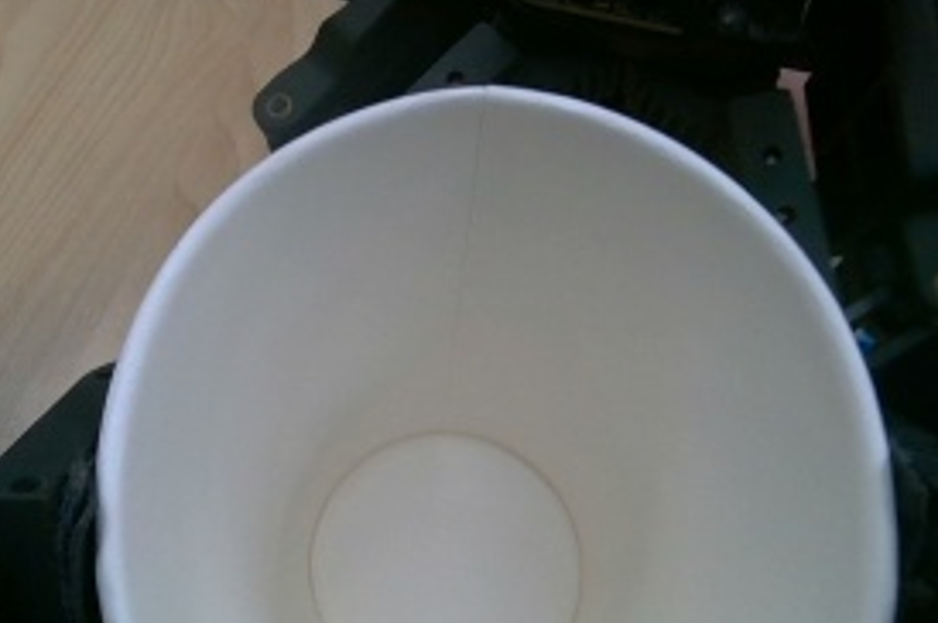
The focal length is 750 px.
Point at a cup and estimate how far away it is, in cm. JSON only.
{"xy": [504, 474], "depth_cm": 11.7}
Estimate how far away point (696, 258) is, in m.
0.079
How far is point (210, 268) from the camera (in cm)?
7.5
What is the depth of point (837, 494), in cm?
7.2
